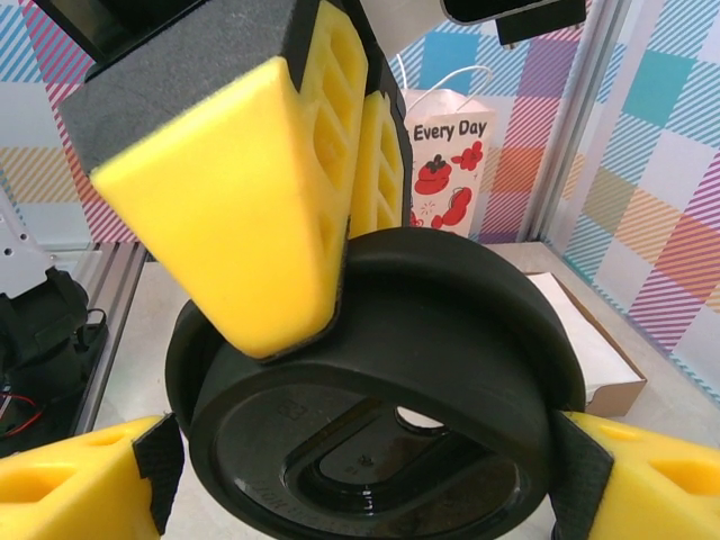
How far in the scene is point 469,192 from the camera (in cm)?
62.3

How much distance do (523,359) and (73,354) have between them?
20.14 inches

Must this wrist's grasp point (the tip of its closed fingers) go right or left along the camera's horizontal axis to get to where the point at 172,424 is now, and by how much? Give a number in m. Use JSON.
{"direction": "left", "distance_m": 0.039}

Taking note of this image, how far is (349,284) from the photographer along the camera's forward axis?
0.08 metres

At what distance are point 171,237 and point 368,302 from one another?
3.3cm

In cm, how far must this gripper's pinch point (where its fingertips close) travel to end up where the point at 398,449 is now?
0.8

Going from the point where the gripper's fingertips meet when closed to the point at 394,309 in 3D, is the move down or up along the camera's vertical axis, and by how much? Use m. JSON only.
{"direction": "up", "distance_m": 0.029}

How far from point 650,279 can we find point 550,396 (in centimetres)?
68.2

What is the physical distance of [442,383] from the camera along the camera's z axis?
6.8 cm

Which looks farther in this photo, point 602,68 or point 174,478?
point 602,68

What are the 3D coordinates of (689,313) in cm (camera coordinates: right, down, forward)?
(45.1, 5.6, 59.1)

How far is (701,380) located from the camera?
1.889 feet

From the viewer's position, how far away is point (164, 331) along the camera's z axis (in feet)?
1.86

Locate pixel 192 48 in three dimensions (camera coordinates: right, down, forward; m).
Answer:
(-0.027, -0.037, 0.072)

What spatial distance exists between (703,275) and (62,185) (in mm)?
903

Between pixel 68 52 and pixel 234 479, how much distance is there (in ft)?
2.14

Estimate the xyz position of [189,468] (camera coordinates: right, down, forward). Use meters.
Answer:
(-0.157, 0.187, 0.417)

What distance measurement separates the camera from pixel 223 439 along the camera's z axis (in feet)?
0.29

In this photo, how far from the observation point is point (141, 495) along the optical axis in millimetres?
78

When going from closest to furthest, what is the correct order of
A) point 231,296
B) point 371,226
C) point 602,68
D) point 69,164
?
point 231,296
point 371,226
point 69,164
point 602,68

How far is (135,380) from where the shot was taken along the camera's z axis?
0.50m

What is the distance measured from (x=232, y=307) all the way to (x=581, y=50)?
0.83 meters

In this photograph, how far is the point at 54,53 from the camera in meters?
0.55

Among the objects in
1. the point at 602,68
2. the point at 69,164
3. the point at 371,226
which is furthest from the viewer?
the point at 602,68

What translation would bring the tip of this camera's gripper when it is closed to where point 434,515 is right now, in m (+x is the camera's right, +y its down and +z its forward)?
(0.016, 0.019, 0.005)

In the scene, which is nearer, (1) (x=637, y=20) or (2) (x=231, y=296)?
(2) (x=231, y=296)
